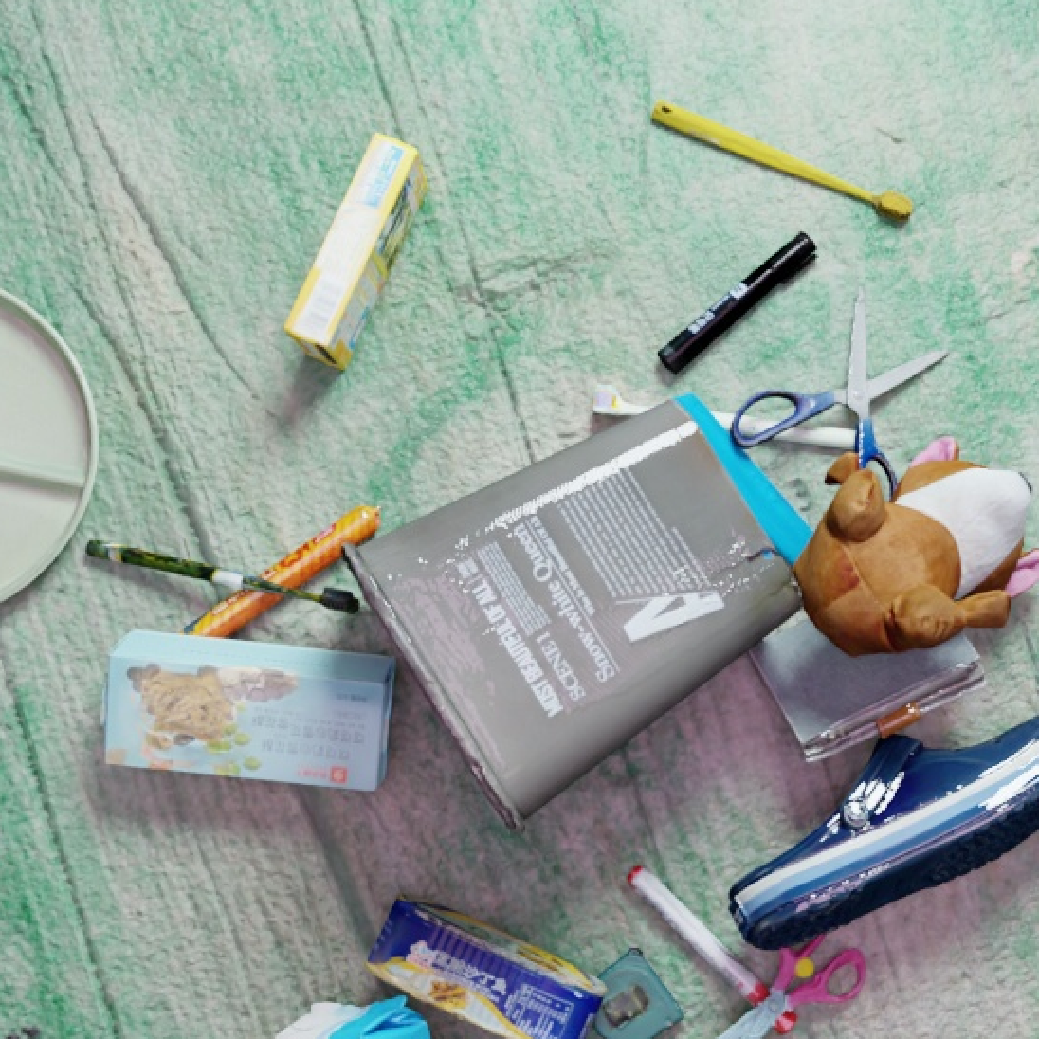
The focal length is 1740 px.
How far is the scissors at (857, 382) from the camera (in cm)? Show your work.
Opposite edges: (733, 441), (947, 354)
Actual span across the view ≈ 15.4 cm
Span in pixels = √((947 - 733)² + (441 - 354)²) = 231 px
Depth = focal length · actual span / span in pixels = 1740 · 15.4 / 231 = 116.0 cm
